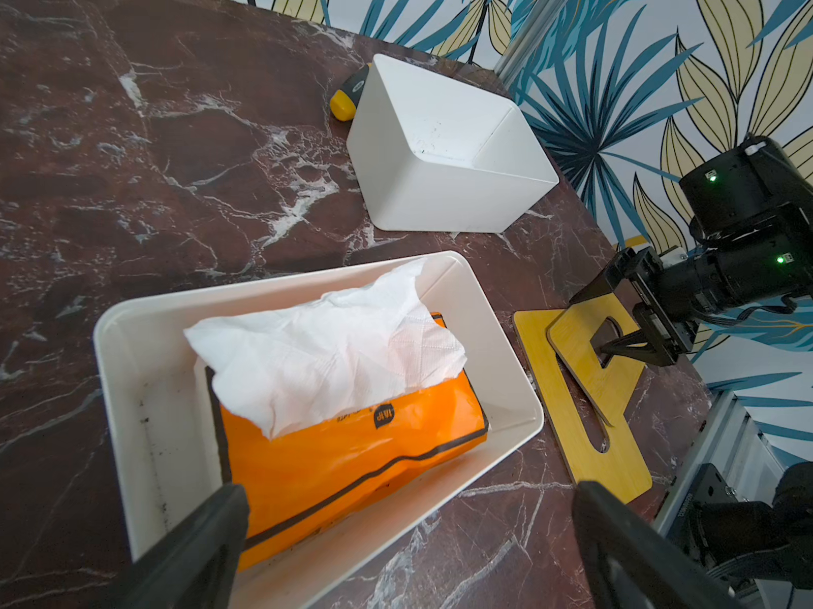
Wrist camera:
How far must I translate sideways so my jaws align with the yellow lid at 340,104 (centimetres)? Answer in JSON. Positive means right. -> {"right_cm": -7.8}
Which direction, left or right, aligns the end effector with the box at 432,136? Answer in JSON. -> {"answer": "right"}
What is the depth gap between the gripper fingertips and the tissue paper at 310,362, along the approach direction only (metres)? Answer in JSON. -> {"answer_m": 0.074}
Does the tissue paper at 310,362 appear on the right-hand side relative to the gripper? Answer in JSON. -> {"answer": false}
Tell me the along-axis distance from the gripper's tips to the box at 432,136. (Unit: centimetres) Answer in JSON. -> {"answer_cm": 41.9}
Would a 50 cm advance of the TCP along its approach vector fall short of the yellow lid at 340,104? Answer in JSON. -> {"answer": false}
